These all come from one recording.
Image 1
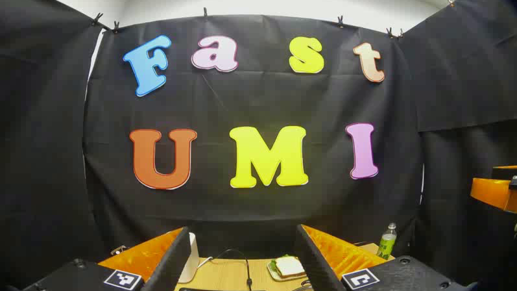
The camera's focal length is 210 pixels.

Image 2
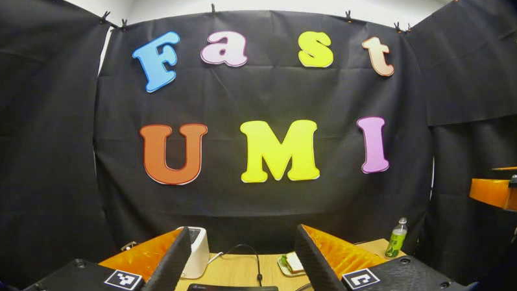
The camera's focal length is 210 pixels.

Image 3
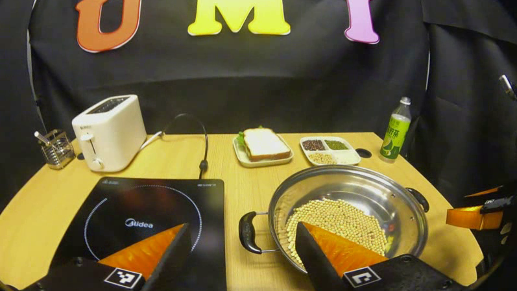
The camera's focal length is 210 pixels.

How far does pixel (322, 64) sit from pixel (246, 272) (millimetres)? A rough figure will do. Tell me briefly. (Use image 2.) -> Just about 1042 millimeters.
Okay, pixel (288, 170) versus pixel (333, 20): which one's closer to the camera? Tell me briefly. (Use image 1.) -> pixel (288, 170)
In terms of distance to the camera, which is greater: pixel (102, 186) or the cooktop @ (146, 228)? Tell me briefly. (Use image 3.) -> My answer is pixel (102, 186).
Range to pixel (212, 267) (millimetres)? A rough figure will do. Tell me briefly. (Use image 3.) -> Maybe 206 millimeters.
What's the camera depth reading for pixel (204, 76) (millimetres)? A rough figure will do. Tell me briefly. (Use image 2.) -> It's about 847 millimeters away.
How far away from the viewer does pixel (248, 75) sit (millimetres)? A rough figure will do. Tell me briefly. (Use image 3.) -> It's 633 millimeters away.
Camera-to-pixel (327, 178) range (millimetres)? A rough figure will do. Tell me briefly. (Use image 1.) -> Approximately 858 millimeters.
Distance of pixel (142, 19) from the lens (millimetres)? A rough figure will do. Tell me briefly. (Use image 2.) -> That's 932 millimeters.
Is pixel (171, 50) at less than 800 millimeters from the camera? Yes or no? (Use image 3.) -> Yes.
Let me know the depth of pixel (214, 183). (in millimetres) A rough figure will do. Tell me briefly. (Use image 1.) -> 817 millimeters, roughly.
